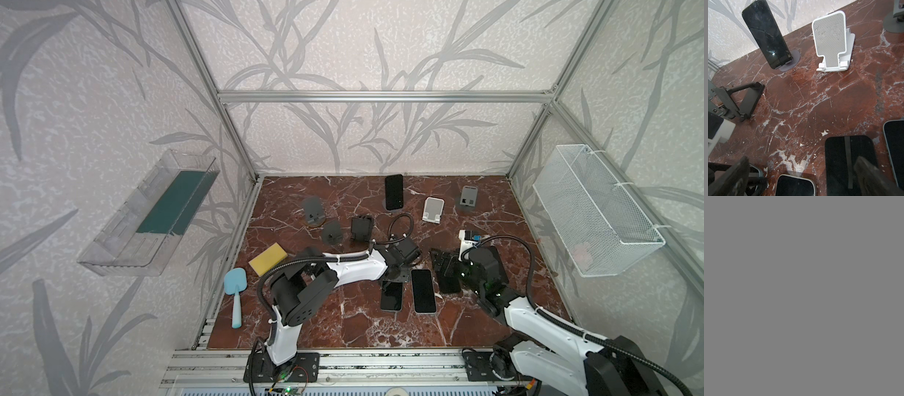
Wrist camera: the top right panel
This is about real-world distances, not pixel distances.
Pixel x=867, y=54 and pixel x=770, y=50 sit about 24.1 centimeters from each other.
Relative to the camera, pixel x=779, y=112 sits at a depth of 27.6 centimeters.
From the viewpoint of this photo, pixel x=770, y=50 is 30.0 centimeters away.
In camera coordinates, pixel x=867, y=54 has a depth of 24.7 centimeters.
